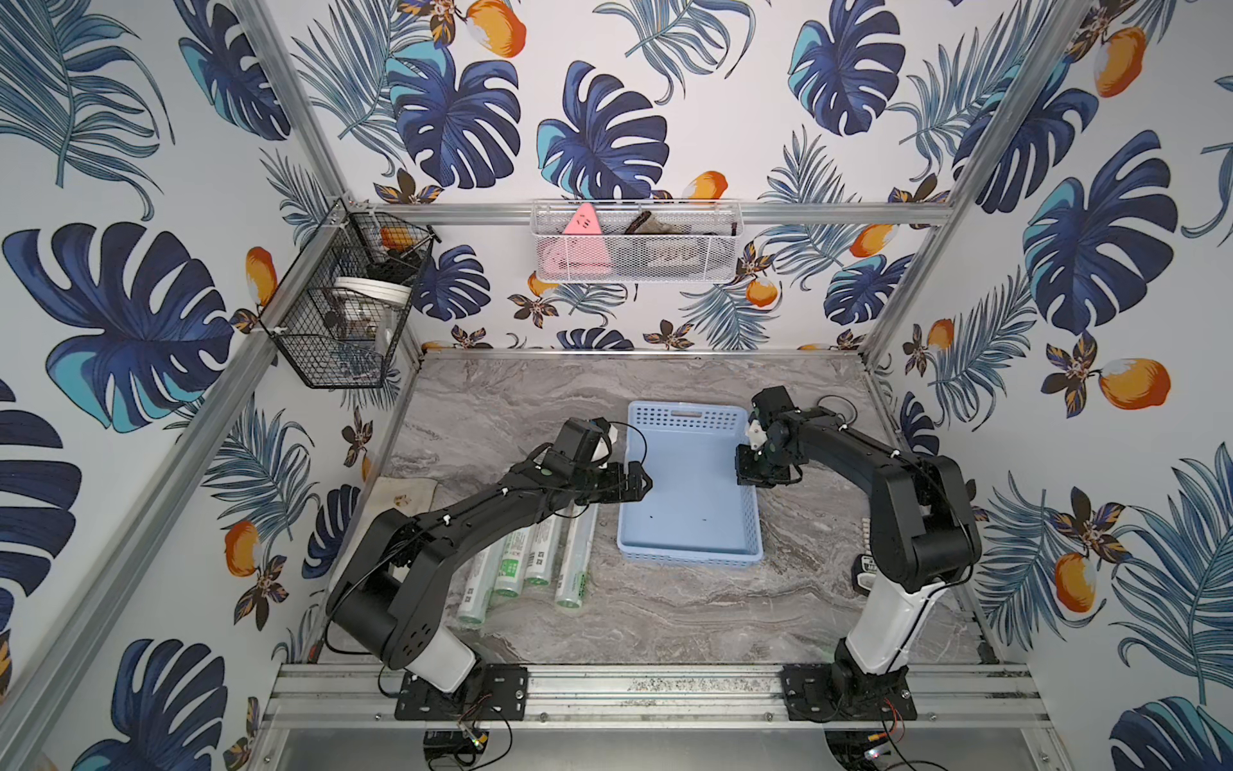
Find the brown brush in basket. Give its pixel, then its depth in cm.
(644, 223), 92.3 cm
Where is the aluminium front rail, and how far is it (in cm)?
(952, 698), 76.9 cm
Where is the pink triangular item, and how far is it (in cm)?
(585, 220), 90.0 cm
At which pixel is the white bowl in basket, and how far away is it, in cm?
(387, 290), 81.5 cm
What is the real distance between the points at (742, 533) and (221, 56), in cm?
111.4
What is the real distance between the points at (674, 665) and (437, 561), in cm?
51.9
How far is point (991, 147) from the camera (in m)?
0.843
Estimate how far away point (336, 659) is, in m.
0.797
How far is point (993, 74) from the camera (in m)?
0.783
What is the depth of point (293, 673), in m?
0.787
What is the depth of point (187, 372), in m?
0.607
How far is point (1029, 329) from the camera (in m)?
0.788
